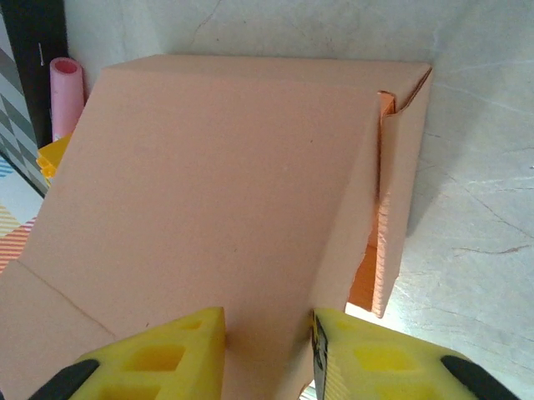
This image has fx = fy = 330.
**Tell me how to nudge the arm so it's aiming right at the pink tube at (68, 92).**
Approximately 16.2 cm to the left and 3.5 cm up.

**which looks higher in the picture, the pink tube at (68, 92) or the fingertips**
In the picture, the pink tube at (68, 92) appears higher than the fingertips.

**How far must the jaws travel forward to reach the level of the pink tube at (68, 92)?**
Looks like 20.9 cm.

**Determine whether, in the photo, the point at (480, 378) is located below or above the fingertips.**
In the photo, the point at (480, 378) is below the fingertips.

